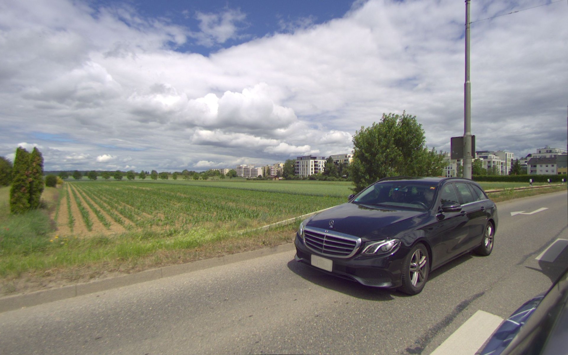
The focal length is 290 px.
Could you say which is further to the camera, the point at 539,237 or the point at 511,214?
the point at 511,214

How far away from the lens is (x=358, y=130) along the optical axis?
1192 centimetres

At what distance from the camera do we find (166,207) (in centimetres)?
2250

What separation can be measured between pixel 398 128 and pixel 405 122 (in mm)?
628

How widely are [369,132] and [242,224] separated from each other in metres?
7.33

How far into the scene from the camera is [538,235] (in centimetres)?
747

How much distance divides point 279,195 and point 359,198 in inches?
1228

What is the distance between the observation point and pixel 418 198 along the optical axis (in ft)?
22.0

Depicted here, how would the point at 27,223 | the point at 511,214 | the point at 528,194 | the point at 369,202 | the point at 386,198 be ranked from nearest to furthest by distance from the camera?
the point at 369,202 < the point at 386,198 < the point at 511,214 < the point at 27,223 < the point at 528,194

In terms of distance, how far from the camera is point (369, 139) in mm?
10350

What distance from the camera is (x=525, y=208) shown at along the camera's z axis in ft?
43.1

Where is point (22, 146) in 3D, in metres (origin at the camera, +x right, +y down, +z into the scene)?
(-14.88, -1.51, 16.92)

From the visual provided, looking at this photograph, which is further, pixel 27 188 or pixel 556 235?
pixel 27 188

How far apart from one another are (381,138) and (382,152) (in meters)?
0.52

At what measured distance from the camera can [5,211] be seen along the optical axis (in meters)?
15.5

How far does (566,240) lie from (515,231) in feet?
3.42

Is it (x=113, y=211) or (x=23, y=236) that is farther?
(x=113, y=211)

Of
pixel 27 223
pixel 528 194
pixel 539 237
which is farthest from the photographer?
pixel 528 194

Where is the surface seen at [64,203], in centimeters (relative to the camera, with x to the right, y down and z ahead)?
(-2166, 281, 2956)

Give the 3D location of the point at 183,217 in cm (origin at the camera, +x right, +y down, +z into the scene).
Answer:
(-616, 268, 1870)

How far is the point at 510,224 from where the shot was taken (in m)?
9.00

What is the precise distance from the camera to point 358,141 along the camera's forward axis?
11707mm

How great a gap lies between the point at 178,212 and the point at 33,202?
8.29 meters
